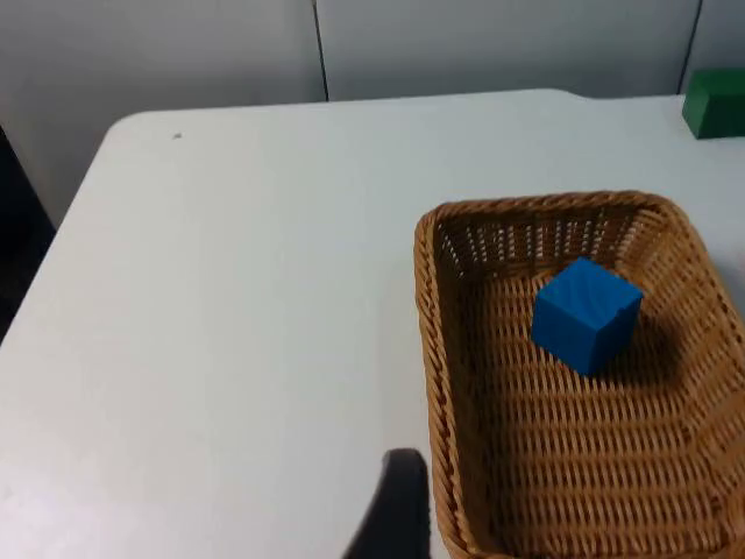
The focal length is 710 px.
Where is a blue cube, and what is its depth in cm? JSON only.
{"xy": [586, 311], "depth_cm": 46.4}
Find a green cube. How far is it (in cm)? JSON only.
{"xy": [715, 98], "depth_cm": 66.6}
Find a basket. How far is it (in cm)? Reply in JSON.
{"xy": [557, 462], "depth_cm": 45.1}
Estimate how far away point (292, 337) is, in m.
0.55
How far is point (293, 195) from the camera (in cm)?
68.8
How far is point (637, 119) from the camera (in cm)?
73.1
